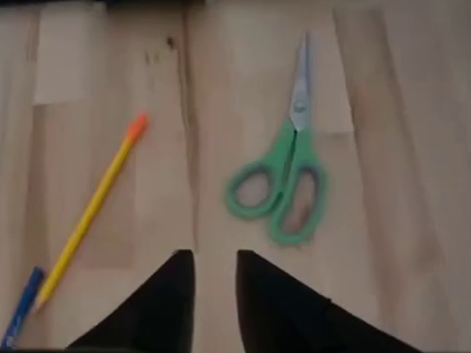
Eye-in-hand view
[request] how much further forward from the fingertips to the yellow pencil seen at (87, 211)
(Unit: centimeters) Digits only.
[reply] 21.7
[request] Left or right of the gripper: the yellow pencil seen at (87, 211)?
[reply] left
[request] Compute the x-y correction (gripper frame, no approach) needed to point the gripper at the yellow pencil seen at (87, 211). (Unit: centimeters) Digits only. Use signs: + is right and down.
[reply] -8.8, 6.7
